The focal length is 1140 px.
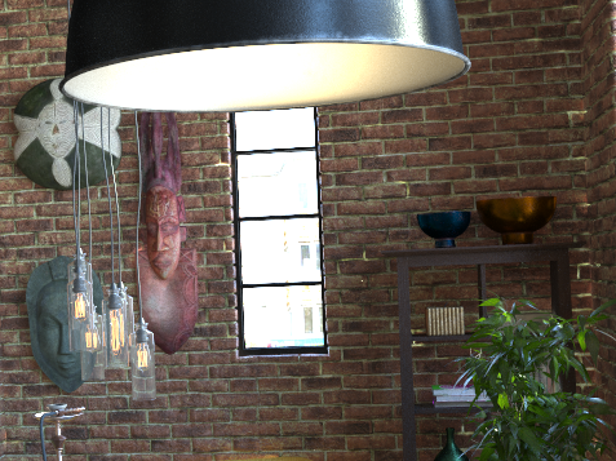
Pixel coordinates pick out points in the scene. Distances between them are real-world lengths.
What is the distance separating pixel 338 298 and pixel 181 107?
137 inches

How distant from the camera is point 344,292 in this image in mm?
5138

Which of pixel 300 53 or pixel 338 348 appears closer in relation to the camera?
pixel 300 53

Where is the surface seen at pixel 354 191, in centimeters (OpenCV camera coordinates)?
(20, -17, 515)

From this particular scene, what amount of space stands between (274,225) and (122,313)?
1.80 m

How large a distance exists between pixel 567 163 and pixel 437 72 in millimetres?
3620

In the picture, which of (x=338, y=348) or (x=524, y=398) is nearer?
(x=524, y=398)

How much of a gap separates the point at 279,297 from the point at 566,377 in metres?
1.34

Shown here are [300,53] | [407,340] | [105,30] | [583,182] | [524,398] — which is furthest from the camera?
[583,182]

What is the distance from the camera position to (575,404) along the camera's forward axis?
389 cm

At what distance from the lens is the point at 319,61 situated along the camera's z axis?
173 centimetres

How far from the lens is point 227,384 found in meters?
5.17

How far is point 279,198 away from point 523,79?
3.92 ft

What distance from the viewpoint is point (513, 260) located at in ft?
15.6

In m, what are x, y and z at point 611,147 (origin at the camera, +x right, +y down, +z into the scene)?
(1.14, -0.31, 4.46)

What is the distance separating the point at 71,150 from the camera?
16.8ft

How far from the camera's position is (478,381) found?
399cm

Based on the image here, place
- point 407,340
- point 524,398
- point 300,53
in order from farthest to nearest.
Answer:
1. point 407,340
2. point 524,398
3. point 300,53

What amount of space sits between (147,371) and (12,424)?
6.13 ft

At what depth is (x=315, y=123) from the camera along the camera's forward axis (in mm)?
5254

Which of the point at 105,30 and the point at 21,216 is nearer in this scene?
the point at 105,30

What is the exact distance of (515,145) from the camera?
5103mm

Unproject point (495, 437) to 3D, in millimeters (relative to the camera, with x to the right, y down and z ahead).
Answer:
(617, 686, 3836)
